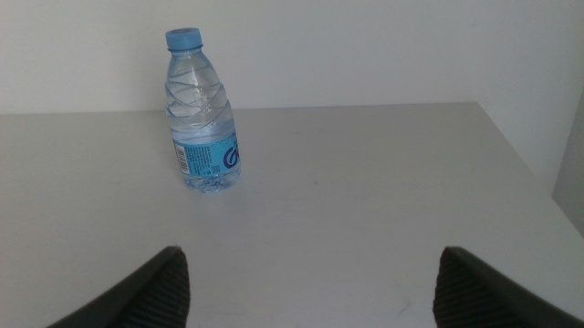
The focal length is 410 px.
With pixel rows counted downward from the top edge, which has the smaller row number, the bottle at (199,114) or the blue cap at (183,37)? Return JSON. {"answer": "the blue cap"}
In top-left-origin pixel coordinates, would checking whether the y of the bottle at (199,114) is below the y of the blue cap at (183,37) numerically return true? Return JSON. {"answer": "no"}
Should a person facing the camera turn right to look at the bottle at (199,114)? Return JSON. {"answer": "yes"}
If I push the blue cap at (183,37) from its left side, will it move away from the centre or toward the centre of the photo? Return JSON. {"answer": "toward the centre"}
